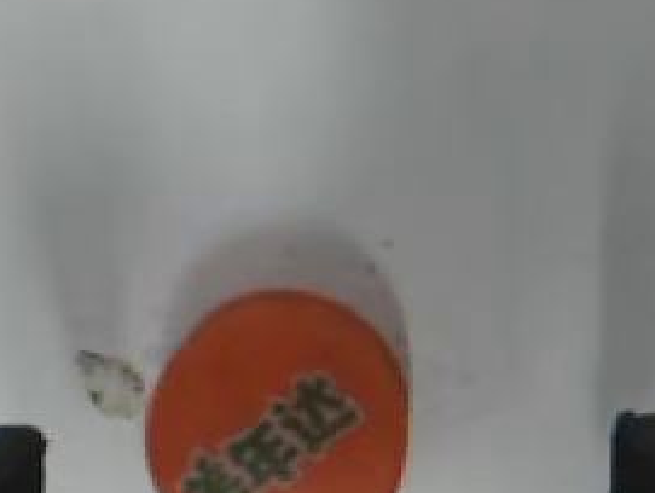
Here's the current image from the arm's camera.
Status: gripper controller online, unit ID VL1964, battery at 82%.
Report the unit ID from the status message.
VL1964
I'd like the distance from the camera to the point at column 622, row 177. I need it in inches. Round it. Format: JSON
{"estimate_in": 5}
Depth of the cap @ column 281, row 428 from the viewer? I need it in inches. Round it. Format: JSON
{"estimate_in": 5}
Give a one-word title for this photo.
Lid
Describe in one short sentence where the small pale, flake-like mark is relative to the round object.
The small pale mark is just to the left of the round orange object.
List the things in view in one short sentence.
There is a round orange object with dark characters on it, a small pale flake-like mark, a whitish-grey surface and two black gripper tips.
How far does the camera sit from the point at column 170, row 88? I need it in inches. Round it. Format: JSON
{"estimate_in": 5}
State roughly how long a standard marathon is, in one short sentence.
A standard marathon is about 42.2 kilometres long.
